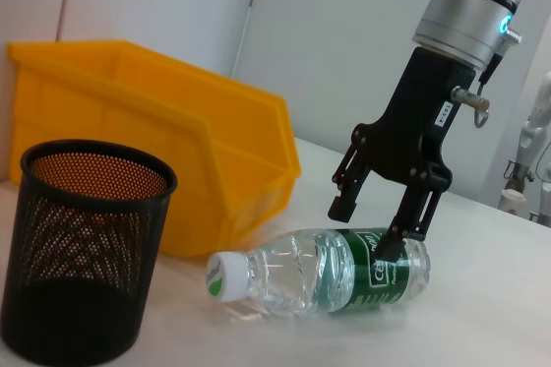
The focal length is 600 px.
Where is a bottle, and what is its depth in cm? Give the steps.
Pixel: (309, 271)
Edge pixels: (314, 230), (320, 312)
Span in the image = √((320 - 314)² + (312 - 230)²) = 82 px
Real span ≈ 5.8 cm
Distance = focal length · real span / span in the image = 600 · 5.8 / 82 = 42.4 cm
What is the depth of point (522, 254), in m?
0.684
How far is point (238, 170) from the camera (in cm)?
55.9
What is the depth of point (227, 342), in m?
0.390
